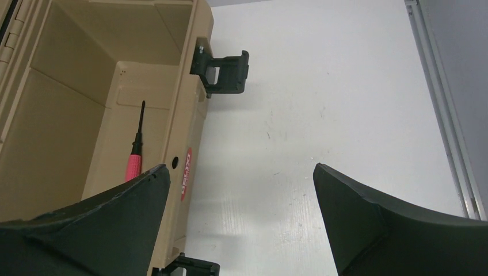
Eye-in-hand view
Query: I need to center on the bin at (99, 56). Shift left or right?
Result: Left
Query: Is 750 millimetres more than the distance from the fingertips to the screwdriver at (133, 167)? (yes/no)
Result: Yes
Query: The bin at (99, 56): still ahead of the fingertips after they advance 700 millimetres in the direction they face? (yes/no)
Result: No
